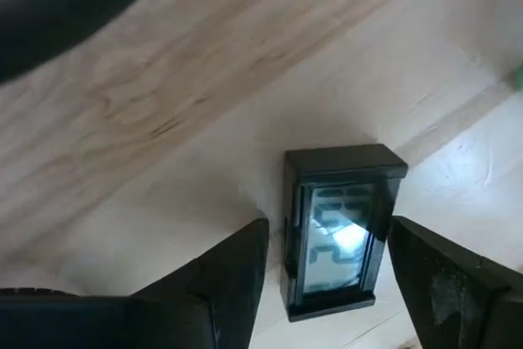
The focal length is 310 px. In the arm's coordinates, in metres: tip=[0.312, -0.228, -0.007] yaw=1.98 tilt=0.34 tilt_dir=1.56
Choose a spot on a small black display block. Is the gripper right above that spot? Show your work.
Small black display block: at (337, 231)
Going straight down, the gripper lands at: (331, 232)
Gap right in the image: about -0.001 m
Gap up in the image: about 0.006 m
Image right, in the arm's axes = (cos(yaw), sin(yaw)) = (cos(1.98), sin(1.98)) = (-0.398, 0.917)
Image up, in the arm's axes = (-sin(yaw), cos(yaw)) = (-0.917, -0.398)
Move = gap right * image right + gap up * image up = -0.001 * (-0.398, 0.917) + 0.006 * (-0.917, -0.398) = (-0.005, -0.003) m
New position = tip + move = (0.312, -0.228) + (-0.005, -0.003) = (0.307, -0.231) m
Distance to move = sqrt((-0.005)^2 + (-0.003)^2) = 0.006 m
Lined up (within 0.02 m)? 0.006 < 0.02, so yes
